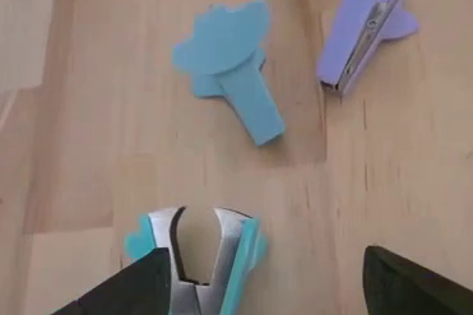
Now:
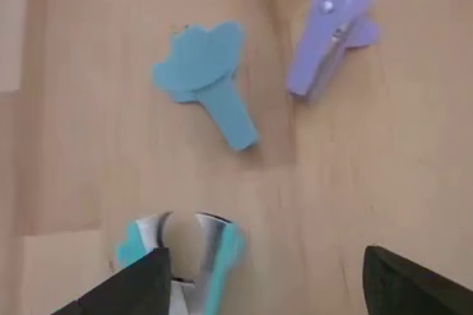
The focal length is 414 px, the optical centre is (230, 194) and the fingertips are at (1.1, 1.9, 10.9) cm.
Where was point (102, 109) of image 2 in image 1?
[122, 103]
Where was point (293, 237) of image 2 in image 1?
[321, 237]
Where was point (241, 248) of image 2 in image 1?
[262, 247]
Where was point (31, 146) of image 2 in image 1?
[47, 141]
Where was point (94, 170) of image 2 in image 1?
[110, 165]
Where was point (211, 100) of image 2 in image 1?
[234, 88]
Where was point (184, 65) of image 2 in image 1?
[206, 47]
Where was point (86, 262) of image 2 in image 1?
[95, 261]
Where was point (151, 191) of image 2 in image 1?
[167, 187]
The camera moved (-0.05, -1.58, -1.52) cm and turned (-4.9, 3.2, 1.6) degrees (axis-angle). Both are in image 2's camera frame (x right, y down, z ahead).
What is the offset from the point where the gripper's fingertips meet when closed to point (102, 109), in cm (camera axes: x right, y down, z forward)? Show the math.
Same point in image 1: (122, 103)
Lens distortion: small
Without the rotation = (122, 103) rotated by (4.9, -3.2, -1.6) degrees = (91, 67)
Shift in y = 67 - 109 = -42 px
Pixels from centre = 67 - 194 = -127 px
Depth = (focal length × move down - pixels from centre × move ahead) / shift = (414 × (-1.58) - (-127) × (-1.52)) / (-42) = (-654.12 - 193.04) / (-42) = -847.16 / (-42) = 20.2 cm
Right of the camera = (x - centre x) × depth / focal length = (102 - 230) × 20.2 / 414 = -6.2 cm
Down from the camera = (y - centre y) × depth / focal length = (109 - 194) × 20.2 / 414 = -4.1 cm
From the fingertips = (right, down, depth) - fingertips = (-6.2, -4.1, 20.2) - (1.1, 1.9, 10.9) = (-7.3, -6.0, 9.3) cm
Is that point where the fingertips would close? no
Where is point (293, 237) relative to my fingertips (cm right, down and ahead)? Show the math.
Same point in image 1: (321, 237)
Lens distortion: small
Without the rotation = (321, 237) rotated by (4.9, -3.2, -1.6) degrees = (297, 199)
Shift in y = 199 - 237 = -38 px
Pixels from centre = 199 - 194 = 5 px
Depth = (focal length × move down - pixels from centre × move ahead) / shift = (414 × (-1.58) - 5 × (-1.52)) / (-38) = (-654.12 - (-7.6)) / (-38) = -646.52 / (-38) = 17.0 cm
Right of the camera = (x - centre x) × depth / focal length = (293 - 230) × 17.0 / 414 = 2.6 cm
Down from the camera = (y - centre y) × depth / focal length = (237 - 194) × 17.0 / 414 = 1.8 cm
From the fingertips = (right, down, depth) - fingertips = (2.6, 1.8, 17.0) - (1.1, 1.9, 10.9) = (1.5, -0.1, 6.1) cm
Is that point where the fingertips would close? no
